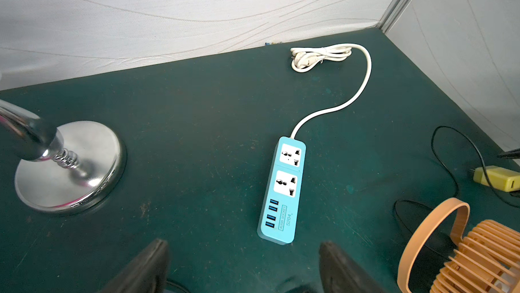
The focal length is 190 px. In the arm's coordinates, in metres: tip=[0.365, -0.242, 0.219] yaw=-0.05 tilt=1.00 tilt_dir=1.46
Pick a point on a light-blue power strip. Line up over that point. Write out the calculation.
Light-blue power strip: at (280, 207)
Where the gripper would land: (231, 261)
Offset right in the image ≈ 0.070 m
Offset up in the image ≈ 0.066 m
Image right, in the arm's axes = (cos(yaw), sin(yaw)) = (cos(-0.05), sin(-0.05)) = (0.999, -0.050)
Image up, in the arm's axes = (-sin(yaw), cos(yaw)) = (0.050, 0.999)
Move = offset right × image right + offset up × image up = 0.070 × (0.999, -0.050) + 0.066 × (0.050, 0.999) = (0.073, 0.062) m
New position = tip + move = (0.365, -0.242) + (0.073, 0.062) = (0.438, -0.180) m
Length of the move = √(0.073² + 0.062²) = 0.096 m
Lined up before moving (within 0.02 m)? 0.096 ≥ 0.02, so no
